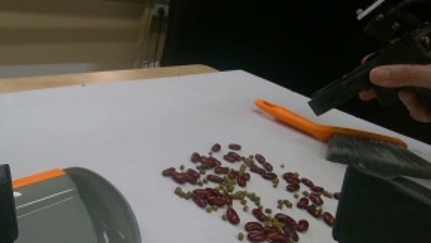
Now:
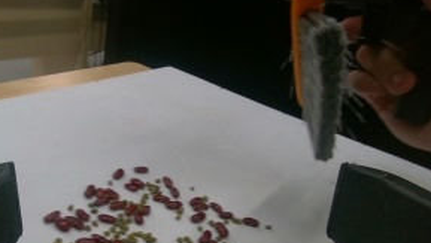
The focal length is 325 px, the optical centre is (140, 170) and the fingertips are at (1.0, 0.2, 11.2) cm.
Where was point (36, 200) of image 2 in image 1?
[151, 159]
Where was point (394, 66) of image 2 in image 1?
out of view
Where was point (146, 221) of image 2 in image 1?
[248, 185]
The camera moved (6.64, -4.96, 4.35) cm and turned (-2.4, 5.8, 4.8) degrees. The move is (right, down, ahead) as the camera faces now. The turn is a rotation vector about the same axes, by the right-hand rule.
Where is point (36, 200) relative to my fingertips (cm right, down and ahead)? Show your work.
Same point in image 1: (151, 159)
Lens distortion: small
Corrected for the turn = (151, 159) rotated by (2.4, -5.8, -4.8) degrees = (117, 146)
Shift in x = 117 - 36 = 81 px
Pixels from centre = 117 - 140 = -23 px
Depth = (focal length * move right - pixels from centre * move ahead) / shift = (325 * 6.64 - (-23) * 4.35) / 81 = (2158 - (-100.05)) / 81 = 2258.05 / 81 = 27.9 cm
Right of the camera = (x - centre x) * depth / focal length = (36 - 140) * 27.9 / 325 = -8.9 cm
Down from the camera = (y - centre y) * depth / focal length = (200 - 170) * 27.9 / 325 = 2.6 cm
From the fingertips = (right, down, depth) - fingertips = (-8.9, 2.6, 27.9) - (1.0, 0.2, 11.2) = (-9.9, 2.4, 16.7) cm
Between the fingers? no
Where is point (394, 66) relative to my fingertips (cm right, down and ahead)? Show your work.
Same point in image 1: out of view, so can't triangulate
Estimated depth ≈ 24.3 cm
Right of the camera ≈ 19.2 cm
Down from the camera ≈ -7.9 cm
From the fingertips = (right, down, depth) - fingertips = (19.2, -7.9, 24.3) - (1.0, 0.2, 11.2) = (18.2, -8.1, 13.1) cm
Between the fingers? no
